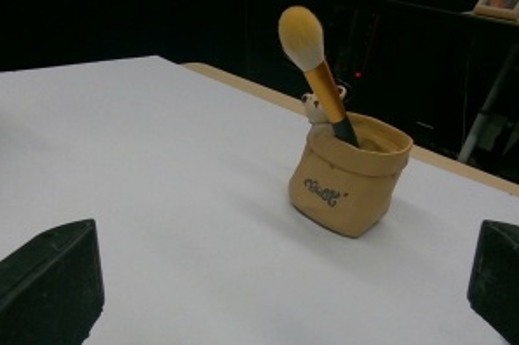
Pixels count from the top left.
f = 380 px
> Estimate the distance that separates the makeup brush at (300, 27) and the tan fabric pouch at (345, 176). A rough figure will do.
About 11 centimetres
> the depth at the makeup brush at (300, 27)? A rough figure will do.
About 21 centimetres
> With the gripper opened to 10 centimetres, will the tan fabric pouch fit between the fingers?
Yes
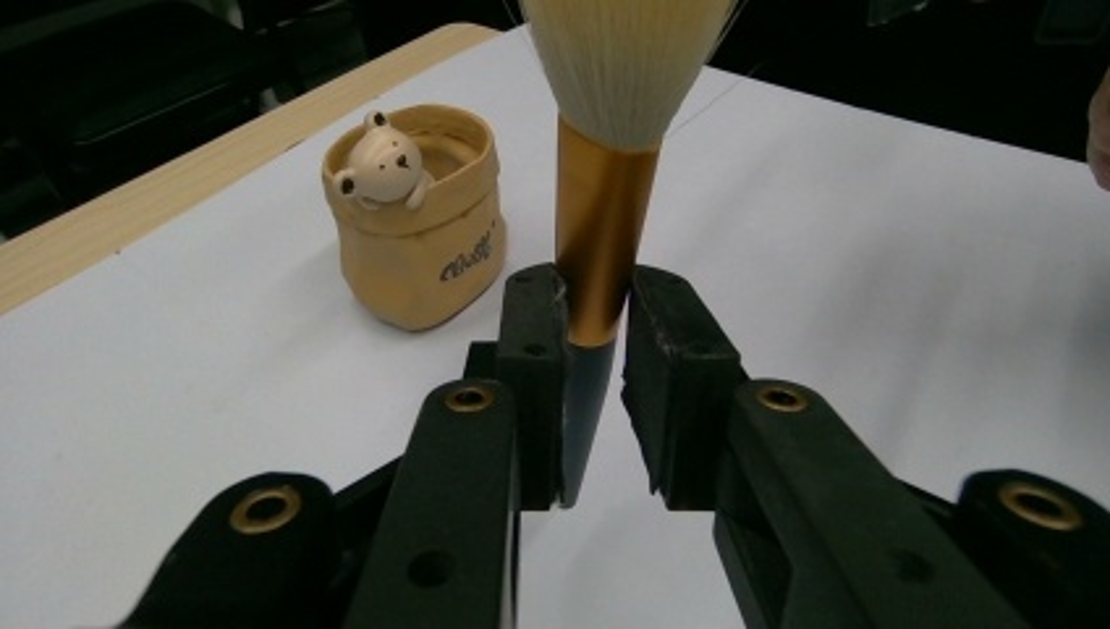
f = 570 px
> Estimate the distance that separates the brush at (621, 48) and the bear-faced holder at (414, 203). A rough figure will do.
About 16 centimetres
> the depth at the bear-faced holder? A rough figure will do.
About 22 centimetres
> With the gripper opened to 14 centimetres, will the bear-faced holder fit between the fingers?
Yes
